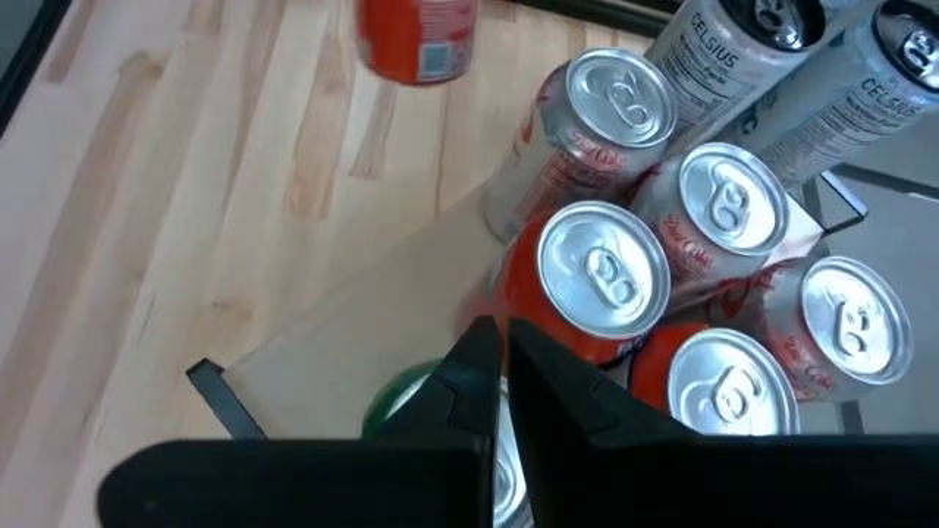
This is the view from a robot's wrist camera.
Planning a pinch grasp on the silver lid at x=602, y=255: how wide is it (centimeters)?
Roughly 5 cm
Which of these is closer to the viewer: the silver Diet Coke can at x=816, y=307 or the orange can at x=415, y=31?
The silver Diet Coke can
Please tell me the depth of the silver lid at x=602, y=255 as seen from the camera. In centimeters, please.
Roughly 18 cm
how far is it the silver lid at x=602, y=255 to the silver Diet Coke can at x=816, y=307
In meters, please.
Roughly 0.10 m
